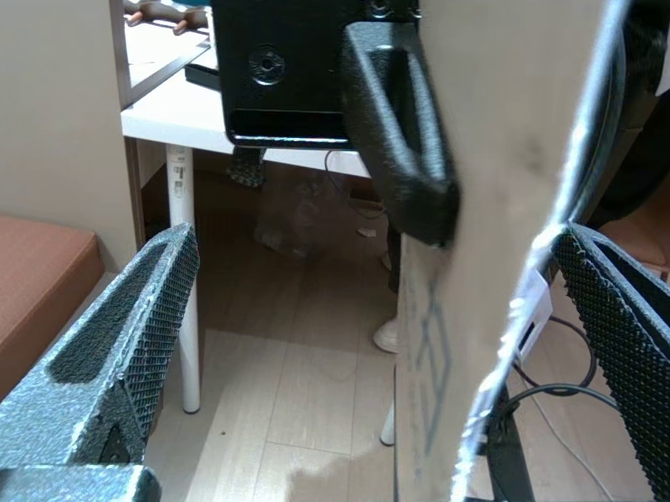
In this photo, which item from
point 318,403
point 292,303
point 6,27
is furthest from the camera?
point 292,303

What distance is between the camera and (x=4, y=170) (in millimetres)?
730

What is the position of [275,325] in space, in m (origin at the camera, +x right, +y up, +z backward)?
(-0.168, -0.207, -1.347)

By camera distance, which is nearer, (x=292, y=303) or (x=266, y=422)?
(x=266, y=422)

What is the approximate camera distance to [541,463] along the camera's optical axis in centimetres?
111.9

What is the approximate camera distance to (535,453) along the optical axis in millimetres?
1140

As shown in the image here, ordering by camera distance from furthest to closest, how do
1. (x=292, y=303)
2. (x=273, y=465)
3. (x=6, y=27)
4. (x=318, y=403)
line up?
(x=292, y=303)
(x=318, y=403)
(x=273, y=465)
(x=6, y=27)

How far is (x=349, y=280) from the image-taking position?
1552 millimetres

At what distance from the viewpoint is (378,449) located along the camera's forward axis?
109.0 centimetres

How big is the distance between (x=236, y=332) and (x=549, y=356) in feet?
2.970

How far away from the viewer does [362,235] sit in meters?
1.763

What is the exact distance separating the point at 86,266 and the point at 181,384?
0.496 m

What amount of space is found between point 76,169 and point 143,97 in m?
0.147

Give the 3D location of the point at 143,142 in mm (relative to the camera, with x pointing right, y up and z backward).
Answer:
(-294, 166, -739)

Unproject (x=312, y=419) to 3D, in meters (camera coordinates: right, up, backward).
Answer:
(-0.053, -0.395, -1.123)

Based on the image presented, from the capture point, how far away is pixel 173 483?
37.66 inches

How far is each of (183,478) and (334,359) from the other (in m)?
0.468

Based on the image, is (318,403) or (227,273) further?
(227,273)

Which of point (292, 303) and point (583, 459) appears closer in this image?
point (583, 459)

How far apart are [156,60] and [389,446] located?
0.927 meters

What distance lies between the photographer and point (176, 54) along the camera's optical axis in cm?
86.0

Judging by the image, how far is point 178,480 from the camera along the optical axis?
0.962 metres

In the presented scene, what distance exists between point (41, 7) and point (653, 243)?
4.199ft
